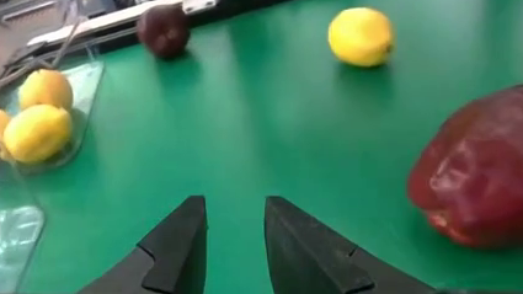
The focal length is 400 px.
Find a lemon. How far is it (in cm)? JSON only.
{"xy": [361, 27], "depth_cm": 36.1}
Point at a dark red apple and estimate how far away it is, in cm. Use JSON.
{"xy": [164, 22], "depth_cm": 48.3}
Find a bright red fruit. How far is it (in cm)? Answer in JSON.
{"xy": [502, 172], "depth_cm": 18.3}
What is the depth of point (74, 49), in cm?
59.8
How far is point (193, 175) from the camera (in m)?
0.333
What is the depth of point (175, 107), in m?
0.421
